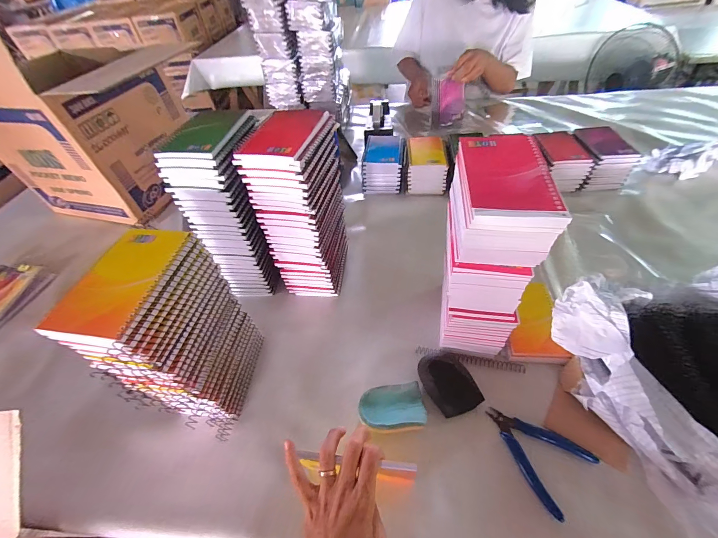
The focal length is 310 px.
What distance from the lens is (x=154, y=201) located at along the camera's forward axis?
0.718m

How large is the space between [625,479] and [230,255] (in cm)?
59.4

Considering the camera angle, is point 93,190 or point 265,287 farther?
point 93,190

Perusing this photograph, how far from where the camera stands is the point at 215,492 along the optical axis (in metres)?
0.381

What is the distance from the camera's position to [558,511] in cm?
33.9

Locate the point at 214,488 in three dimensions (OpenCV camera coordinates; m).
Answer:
(-0.179, 0.272, 0.383)

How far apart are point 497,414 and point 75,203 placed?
93.7 centimetres

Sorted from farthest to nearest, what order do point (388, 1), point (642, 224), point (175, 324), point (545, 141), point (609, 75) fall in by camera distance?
point (388, 1) > point (609, 75) > point (545, 141) > point (642, 224) > point (175, 324)

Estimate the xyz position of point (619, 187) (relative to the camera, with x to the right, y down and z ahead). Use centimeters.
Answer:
(58.6, -18.4, 70.6)

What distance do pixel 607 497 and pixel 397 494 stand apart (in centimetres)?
23.5

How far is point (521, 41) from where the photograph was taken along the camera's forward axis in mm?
917

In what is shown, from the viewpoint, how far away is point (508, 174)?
31.0 cm

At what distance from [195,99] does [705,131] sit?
6.863 feet

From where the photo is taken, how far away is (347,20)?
1.687 metres

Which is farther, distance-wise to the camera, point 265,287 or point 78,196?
point 78,196

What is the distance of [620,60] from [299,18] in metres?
1.378

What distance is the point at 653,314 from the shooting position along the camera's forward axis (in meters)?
0.410

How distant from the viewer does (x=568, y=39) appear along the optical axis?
148.5cm

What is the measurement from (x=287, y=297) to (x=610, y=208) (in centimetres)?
70.1

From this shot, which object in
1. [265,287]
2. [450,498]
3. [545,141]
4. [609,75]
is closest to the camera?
[450,498]

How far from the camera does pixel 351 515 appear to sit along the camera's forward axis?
291 mm

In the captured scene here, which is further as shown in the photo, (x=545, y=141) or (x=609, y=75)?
(x=609, y=75)

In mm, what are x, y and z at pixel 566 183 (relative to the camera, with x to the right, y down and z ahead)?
(455, -188, 688)
